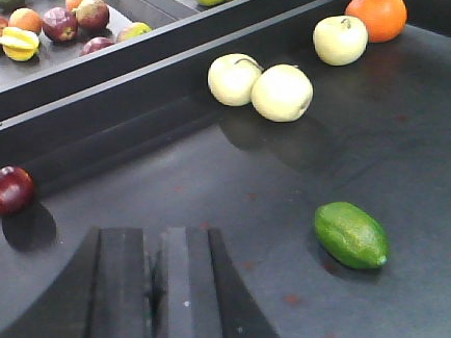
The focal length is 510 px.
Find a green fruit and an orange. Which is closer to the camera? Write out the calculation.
Green fruit: at (349, 234), depth: about 50.7 cm
Orange: at (377, 5), depth: about 85.4 cm
Depths: 50.7 < 85.4
Answer: green fruit
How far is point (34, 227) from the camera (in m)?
0.677
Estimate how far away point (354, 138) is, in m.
0.698
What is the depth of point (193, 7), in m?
1.188
